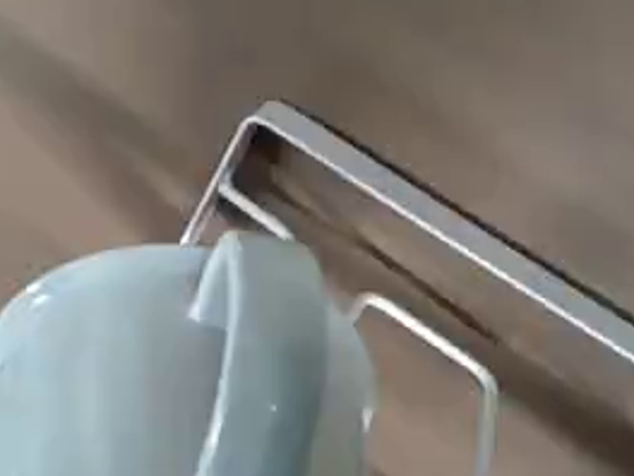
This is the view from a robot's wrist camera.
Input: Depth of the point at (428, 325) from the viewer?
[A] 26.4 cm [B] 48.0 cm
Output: [A]
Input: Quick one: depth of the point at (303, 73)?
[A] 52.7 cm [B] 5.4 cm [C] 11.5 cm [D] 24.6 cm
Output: [D]
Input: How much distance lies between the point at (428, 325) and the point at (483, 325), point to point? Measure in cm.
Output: 1.5 cm.
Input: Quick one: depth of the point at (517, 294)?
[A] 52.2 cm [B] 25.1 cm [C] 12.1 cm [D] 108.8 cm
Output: [B]
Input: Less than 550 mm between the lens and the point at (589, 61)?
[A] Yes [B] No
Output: [A]
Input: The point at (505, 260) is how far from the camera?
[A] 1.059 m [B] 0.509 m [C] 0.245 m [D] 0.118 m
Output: [C]
